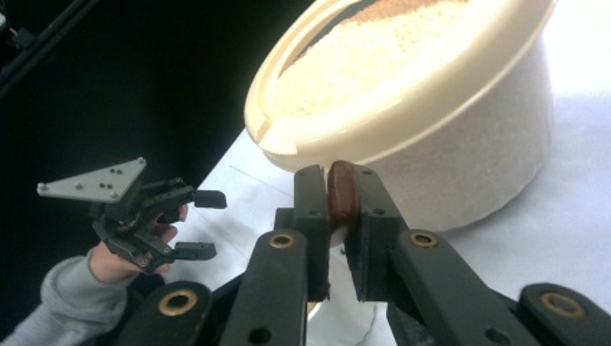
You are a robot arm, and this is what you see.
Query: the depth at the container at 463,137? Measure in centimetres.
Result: 15.7 centimetres from the camera.
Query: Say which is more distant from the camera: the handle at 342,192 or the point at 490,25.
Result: My answer is the point at 490,25.
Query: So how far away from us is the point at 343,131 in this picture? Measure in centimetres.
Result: 14.5 centimetres.
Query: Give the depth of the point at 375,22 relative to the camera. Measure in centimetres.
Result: I'd say 23.1 centimetres.
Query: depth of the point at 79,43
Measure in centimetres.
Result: Looks like 92.7 centimetres.
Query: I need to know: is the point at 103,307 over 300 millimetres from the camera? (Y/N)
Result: Y
